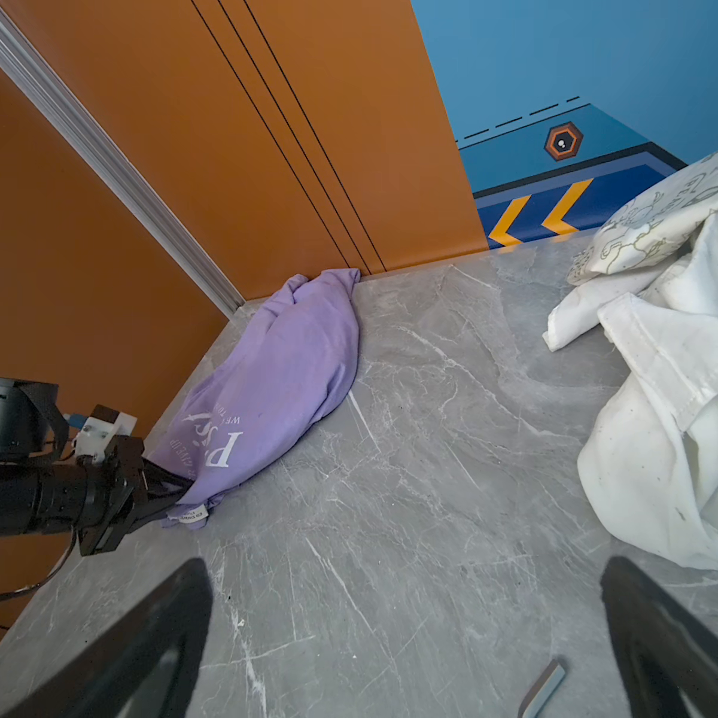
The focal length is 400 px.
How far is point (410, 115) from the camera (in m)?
0.550
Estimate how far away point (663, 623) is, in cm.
7.3
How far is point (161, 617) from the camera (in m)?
0.077
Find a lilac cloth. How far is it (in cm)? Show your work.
Position in the image: (285, 377)
Edge pixels: (169, 514), (350, 294)
Apparent span = sqrt((350 - 169)^2 + (514 - 294)^2) = 285 px
Actual span: about 38.2 cm
Distance from the camera = focal length * actual span / apparent span = 400 * 38.2 / 285 = 53.6 cm
